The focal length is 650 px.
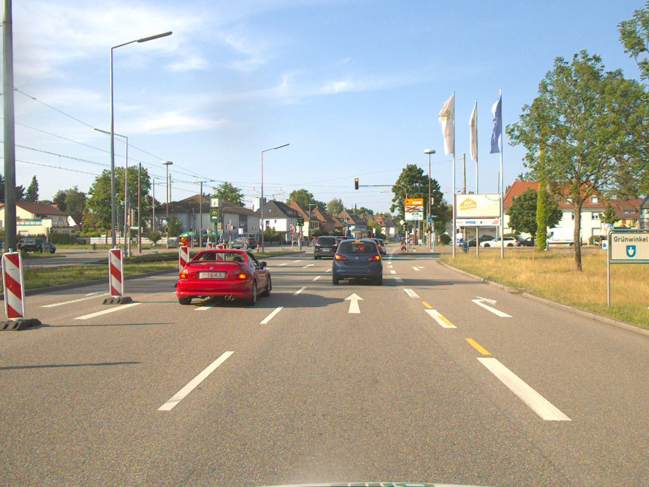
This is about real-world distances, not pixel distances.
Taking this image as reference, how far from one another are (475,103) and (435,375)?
42631 millimetres

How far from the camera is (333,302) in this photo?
15.7 m

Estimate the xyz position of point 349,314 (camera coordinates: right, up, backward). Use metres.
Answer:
(0.50, -1.36, -13.16)

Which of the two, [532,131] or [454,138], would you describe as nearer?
[532,131]

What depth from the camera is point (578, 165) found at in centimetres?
2747

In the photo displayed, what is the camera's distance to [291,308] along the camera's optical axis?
1417 cm

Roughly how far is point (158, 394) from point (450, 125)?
41050 millimetres

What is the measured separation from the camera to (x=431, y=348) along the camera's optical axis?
924cm

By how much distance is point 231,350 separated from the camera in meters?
8.72

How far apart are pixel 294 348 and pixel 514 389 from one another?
132 inches

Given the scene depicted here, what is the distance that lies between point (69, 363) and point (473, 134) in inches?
1689

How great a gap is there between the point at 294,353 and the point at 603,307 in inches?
325

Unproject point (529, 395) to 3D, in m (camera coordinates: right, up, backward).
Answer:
(2.04, -1.45, -6.46)

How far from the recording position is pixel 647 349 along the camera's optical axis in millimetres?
9372

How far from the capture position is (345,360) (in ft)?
26.6

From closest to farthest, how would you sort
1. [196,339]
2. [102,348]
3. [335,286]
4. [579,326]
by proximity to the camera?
[102,348] < [196,339] < [579,326] < [335,286]

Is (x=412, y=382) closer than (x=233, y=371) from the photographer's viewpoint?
Yes

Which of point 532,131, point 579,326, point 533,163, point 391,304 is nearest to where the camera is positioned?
point 579,326

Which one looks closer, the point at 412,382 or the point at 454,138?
the point at 412,382

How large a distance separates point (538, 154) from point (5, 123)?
2320 centimetres

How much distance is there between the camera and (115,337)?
32.5ft

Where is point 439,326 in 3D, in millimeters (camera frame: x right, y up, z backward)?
(2043, -1401, -11534)

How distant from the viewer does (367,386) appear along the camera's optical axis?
671 cm
